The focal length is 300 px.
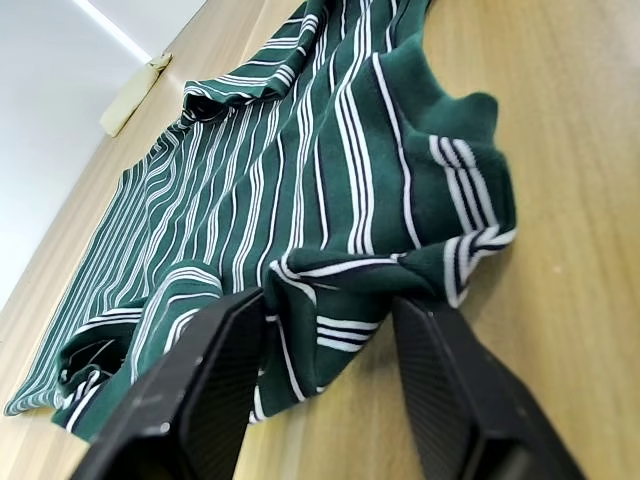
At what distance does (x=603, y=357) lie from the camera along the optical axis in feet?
0.250

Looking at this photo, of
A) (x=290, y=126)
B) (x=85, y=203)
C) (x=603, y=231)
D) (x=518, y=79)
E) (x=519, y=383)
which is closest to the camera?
(x=519, y=383)

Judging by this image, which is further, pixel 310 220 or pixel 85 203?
pixel 85 203

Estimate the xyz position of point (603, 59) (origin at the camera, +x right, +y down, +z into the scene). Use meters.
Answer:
(0.100, -0.071, 0.106)

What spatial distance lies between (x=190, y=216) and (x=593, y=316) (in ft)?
0.799

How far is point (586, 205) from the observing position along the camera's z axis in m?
0.092

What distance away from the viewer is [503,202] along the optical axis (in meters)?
0.089

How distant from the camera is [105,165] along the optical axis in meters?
0.579

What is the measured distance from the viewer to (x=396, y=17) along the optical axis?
0.592 feet

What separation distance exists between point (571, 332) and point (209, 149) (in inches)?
11.90

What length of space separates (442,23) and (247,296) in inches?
7.13

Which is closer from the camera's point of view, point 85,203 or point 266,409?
point 266,409

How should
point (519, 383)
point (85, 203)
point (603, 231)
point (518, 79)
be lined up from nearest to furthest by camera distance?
point (519, 383) < point (603, 231) < point (518, 79) < point (85, 203)

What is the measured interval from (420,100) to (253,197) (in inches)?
4.19

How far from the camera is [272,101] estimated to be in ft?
0.815

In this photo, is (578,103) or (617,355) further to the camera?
(578,103)

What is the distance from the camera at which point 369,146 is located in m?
0.130

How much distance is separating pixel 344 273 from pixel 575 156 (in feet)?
0.281

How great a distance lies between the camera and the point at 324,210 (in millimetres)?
137

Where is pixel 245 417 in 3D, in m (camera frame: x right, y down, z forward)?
(-0.021, 0.042, 0.080)

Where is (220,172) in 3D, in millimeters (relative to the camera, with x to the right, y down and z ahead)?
(-82, -67, 241)

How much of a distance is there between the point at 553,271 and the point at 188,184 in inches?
11.13

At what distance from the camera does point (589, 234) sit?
0.290 feet
